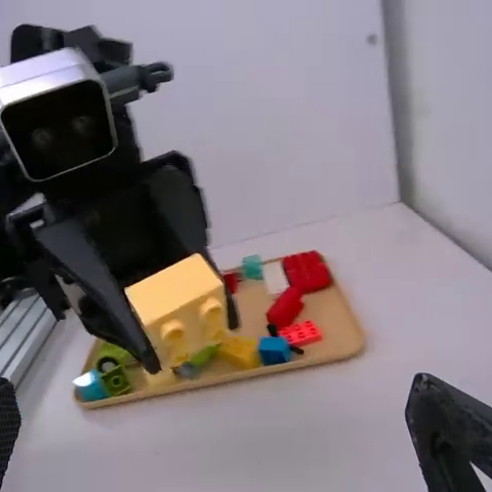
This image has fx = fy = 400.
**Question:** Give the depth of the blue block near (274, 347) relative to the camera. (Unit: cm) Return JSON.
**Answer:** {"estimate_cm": 46.7}

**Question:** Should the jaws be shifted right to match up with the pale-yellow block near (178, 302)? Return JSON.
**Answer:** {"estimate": false}

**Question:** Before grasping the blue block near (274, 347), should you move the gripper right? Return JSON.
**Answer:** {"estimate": true}

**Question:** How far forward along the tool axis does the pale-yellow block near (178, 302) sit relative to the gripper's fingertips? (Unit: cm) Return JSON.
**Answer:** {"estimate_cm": 5.3}

